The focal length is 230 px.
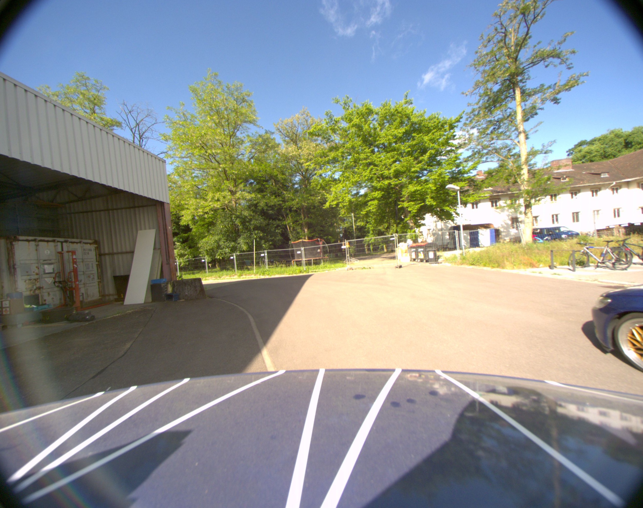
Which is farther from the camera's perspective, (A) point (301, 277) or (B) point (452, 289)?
(A) point (301, 277)

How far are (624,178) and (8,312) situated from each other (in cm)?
5734

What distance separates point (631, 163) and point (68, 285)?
6106cm

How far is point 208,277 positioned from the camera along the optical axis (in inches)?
805

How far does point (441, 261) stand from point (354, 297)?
33.6 feet

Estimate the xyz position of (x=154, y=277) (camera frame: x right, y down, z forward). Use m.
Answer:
(-6.49, 0.83, 8.70)

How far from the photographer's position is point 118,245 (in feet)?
30.5

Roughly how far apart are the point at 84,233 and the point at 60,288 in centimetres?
273

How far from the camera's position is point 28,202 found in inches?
372

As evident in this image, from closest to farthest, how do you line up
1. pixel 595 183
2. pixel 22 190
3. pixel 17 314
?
1. pixel 17 314
2. pixel 22 190
3. pixel 595 183

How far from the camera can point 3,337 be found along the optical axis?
5674 millimetres

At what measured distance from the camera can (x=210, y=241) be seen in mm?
21681

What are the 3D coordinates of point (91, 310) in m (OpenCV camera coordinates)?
(-8.29, 1.94, 8.08)

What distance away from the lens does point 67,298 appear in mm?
7980

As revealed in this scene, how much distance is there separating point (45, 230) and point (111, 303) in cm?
345

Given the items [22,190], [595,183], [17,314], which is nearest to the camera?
[17,314]

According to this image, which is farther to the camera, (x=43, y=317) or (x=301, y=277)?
(x=301, y=277)

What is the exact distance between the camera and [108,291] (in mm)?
9352

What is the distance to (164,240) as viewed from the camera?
29.7 feet

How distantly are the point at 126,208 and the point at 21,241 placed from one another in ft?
9.93

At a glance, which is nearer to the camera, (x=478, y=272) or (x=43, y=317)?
(x=43, y=317)

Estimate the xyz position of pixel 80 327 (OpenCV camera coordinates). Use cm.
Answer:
(-637, 185, 592)

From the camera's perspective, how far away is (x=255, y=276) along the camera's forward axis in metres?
18.2
